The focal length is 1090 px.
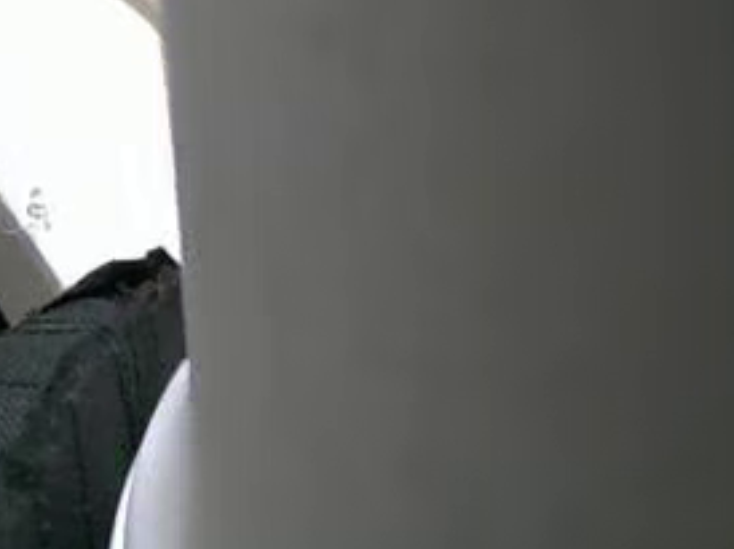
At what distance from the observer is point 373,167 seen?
5.1 cm

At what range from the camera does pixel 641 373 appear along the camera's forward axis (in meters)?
0.052

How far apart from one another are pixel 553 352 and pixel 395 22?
1.8 cm

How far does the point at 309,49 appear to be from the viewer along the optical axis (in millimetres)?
50

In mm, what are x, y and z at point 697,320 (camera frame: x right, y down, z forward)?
(16, 2, 50)

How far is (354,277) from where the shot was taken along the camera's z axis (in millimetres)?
57

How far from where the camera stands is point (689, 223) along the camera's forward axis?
0.156ft

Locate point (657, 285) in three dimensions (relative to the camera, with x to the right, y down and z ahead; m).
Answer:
(0.014, 0.000, 0.050)

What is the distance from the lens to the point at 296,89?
52 mm

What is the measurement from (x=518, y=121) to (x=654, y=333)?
12mm

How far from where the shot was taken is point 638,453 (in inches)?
2.19

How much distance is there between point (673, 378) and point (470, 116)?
0.055 ft

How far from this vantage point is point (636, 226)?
0.048 meters

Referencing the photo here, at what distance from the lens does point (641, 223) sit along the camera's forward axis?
48mm

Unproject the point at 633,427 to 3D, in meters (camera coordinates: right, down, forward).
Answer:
(0.013, 0.008, 0.055)
